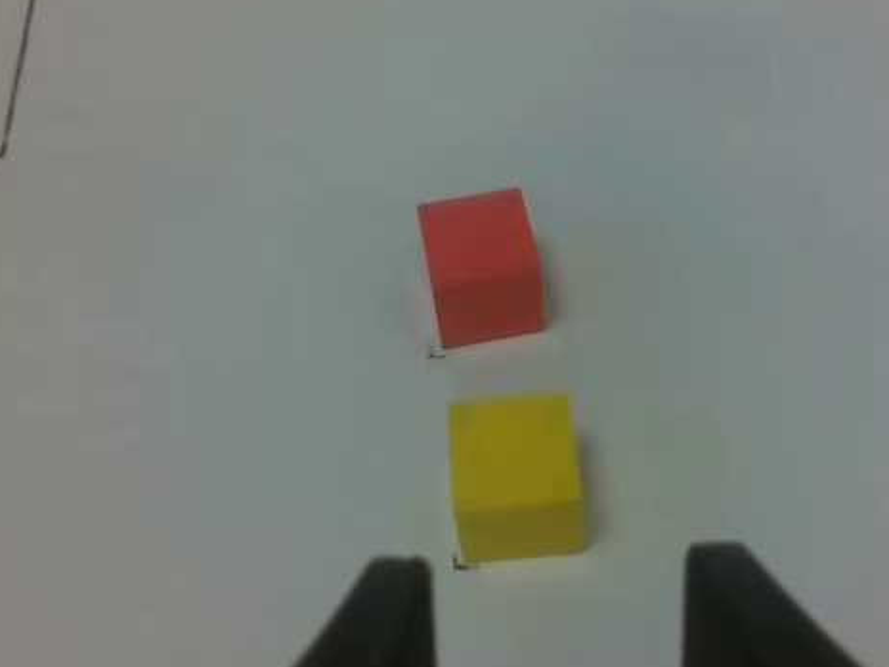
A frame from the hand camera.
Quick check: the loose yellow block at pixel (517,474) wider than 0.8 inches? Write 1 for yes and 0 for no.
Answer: 1
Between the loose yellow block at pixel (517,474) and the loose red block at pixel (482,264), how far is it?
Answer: 3.5 inches.
